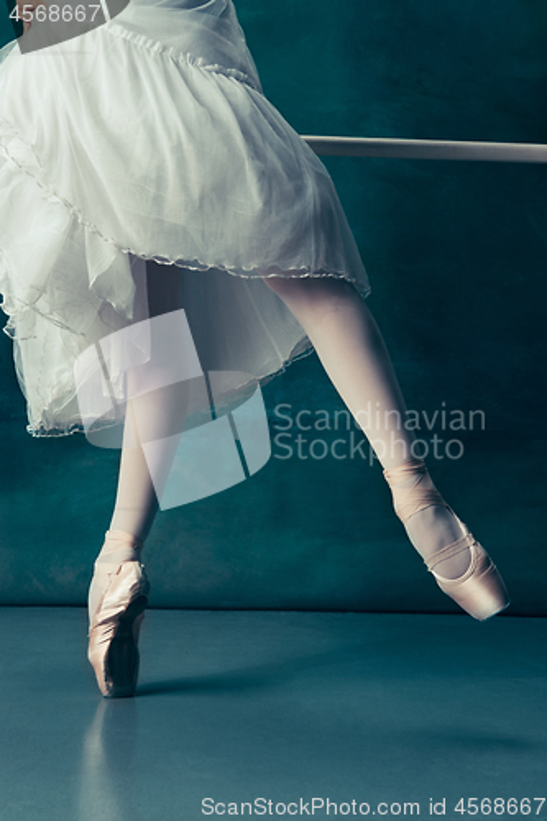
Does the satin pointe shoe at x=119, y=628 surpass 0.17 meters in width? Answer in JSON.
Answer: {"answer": false}
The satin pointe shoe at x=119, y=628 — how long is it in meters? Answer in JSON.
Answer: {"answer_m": 0.25}
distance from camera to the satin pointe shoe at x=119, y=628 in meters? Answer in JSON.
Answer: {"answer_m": 1.78}
